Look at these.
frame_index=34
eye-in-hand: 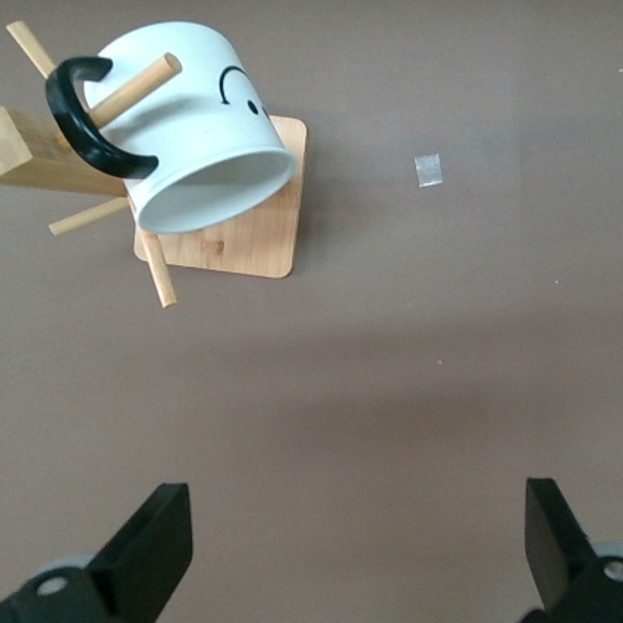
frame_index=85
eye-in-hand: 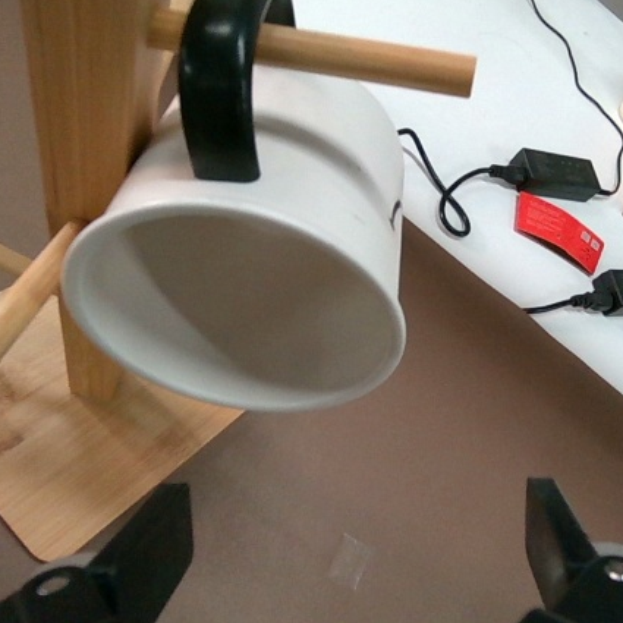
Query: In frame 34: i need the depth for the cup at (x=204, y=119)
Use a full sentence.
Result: In camera coordinates, the cup at (x=204, y=119) has a depth of 11.4 inches.
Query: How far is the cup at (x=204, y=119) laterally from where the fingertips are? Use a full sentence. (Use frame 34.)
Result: The arm's lateral step to align the jaws with the cup at (x=204, y=119) is 3.5 inches to the left.
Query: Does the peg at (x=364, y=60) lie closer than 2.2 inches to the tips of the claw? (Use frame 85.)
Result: No
